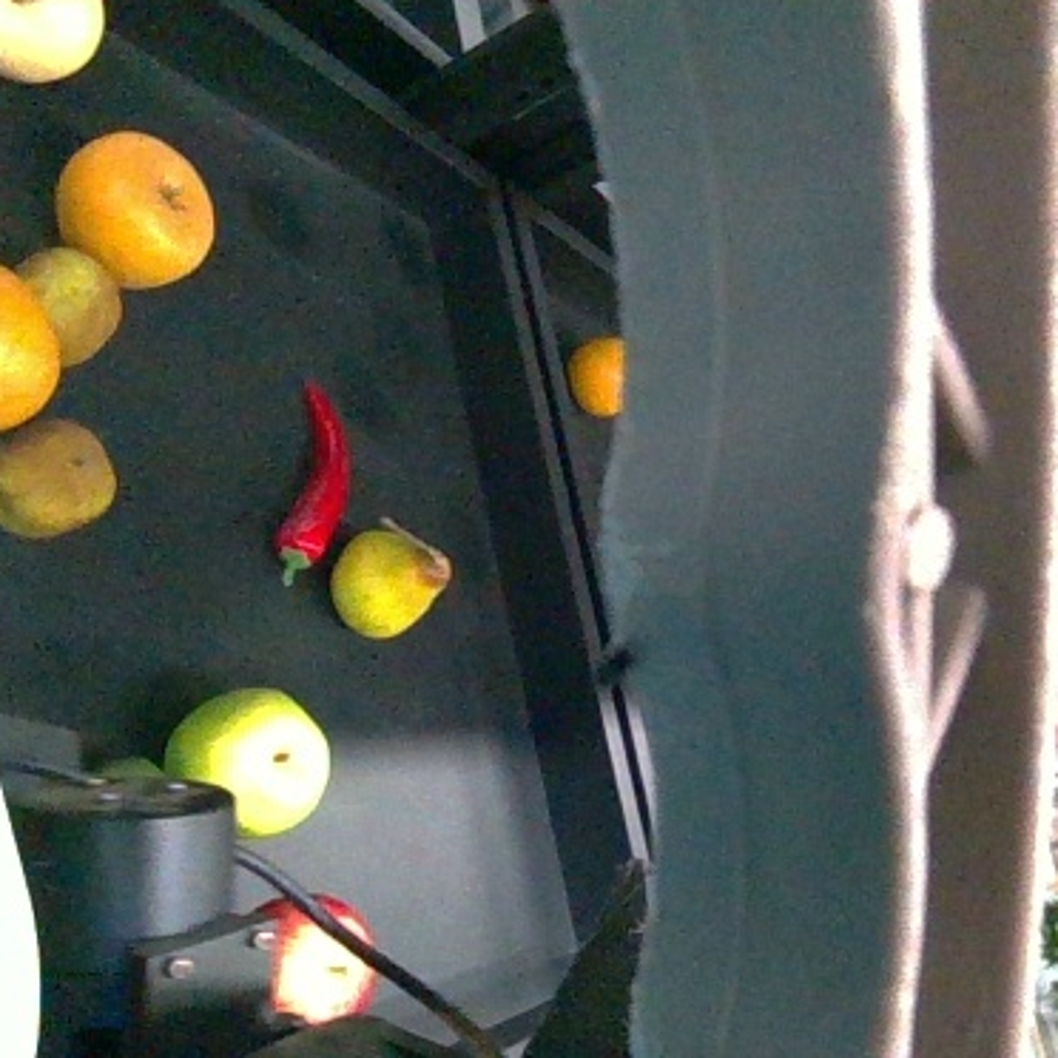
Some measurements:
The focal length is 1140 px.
(1) what is distance of the red chilli @ (317, 482) to the camera
Solution: about 741 mm
(2) Give me the range from the camera to the pear @ (388, 581).
Solution: about 729 mm
(3) For my lab report, what is the width of the pear @ (388, 581)?
Solution: about 68 mm
